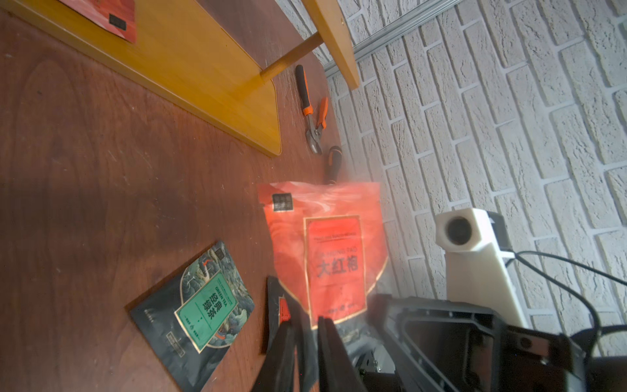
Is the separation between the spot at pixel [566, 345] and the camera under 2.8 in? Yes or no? No
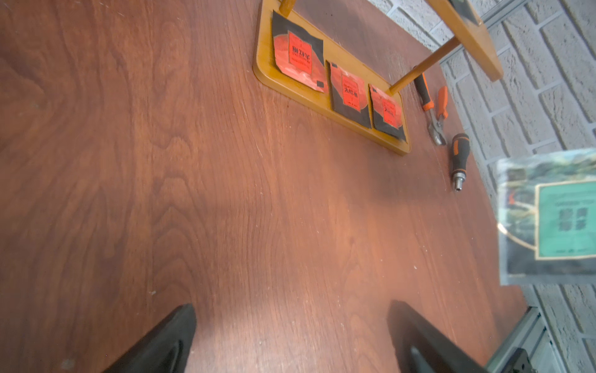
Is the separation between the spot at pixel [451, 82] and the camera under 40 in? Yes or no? Yes
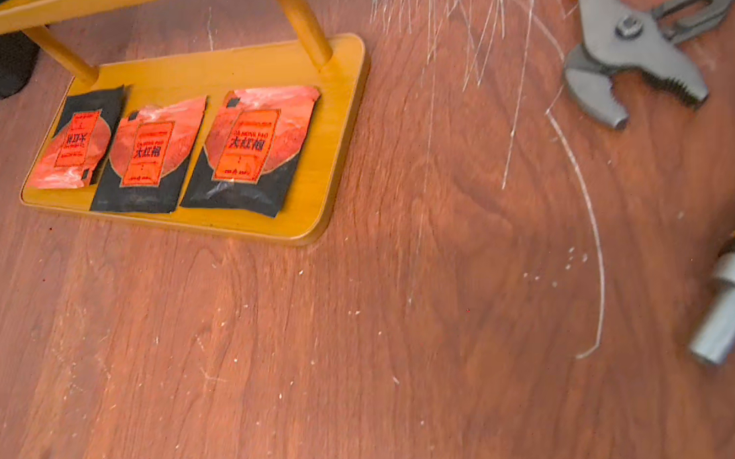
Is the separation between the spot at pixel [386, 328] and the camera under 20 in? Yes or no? Yes
